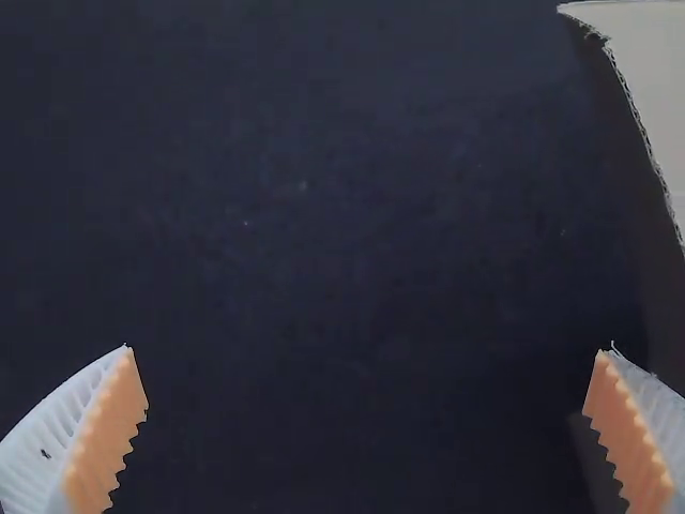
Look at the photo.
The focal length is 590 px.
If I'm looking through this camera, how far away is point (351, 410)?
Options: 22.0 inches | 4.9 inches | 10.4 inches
10.4 inches
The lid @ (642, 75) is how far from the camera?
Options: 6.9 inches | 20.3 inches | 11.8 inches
6.9 inches
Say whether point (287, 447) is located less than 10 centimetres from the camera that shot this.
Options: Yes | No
No
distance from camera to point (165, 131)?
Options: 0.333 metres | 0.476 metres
0.333 metres
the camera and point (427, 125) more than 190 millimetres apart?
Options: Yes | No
Yes
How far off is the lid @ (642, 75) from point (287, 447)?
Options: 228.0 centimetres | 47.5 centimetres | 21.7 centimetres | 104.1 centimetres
21.7 centimetres
